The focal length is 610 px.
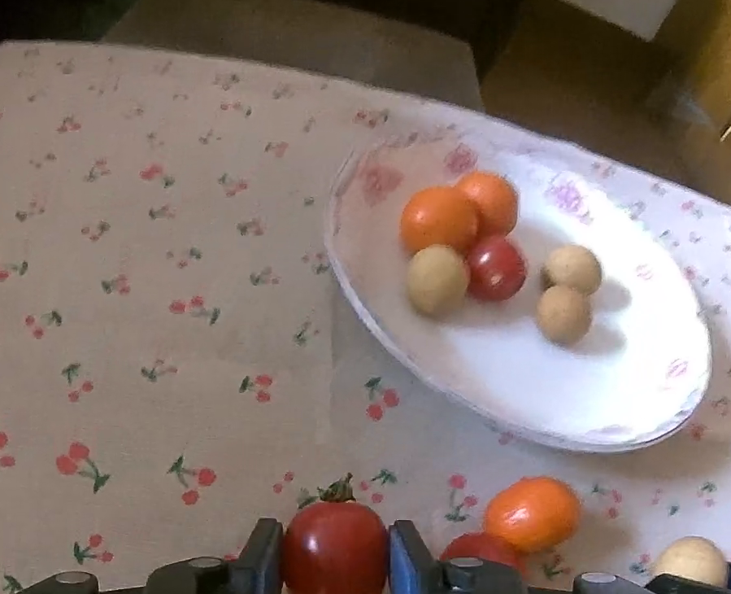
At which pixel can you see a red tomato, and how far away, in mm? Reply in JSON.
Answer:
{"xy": [334, 566], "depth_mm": 134}

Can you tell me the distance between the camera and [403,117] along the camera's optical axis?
14.38 inches

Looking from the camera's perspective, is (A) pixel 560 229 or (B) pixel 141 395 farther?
(A) pixel 560 229

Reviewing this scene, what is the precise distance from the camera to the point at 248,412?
0.208 m

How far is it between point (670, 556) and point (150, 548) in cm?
16.8

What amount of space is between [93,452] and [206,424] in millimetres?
40

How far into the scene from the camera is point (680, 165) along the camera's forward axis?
1.148 m

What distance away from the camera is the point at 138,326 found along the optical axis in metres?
0.219

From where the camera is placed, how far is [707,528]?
0.752 ft

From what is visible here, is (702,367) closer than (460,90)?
Yes

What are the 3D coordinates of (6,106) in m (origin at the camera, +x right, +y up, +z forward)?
(-0.200, 0.117, 0.292)

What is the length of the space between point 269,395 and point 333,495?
4.4cm

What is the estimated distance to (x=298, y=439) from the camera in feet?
0.678

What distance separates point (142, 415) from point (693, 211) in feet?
1.313

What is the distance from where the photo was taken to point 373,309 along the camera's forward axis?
0.774 ft

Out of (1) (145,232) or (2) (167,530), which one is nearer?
(2) (167,530)

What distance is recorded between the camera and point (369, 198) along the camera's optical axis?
0.274 metres

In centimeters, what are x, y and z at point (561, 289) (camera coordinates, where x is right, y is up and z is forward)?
(8.7, 0.5, 26.1)
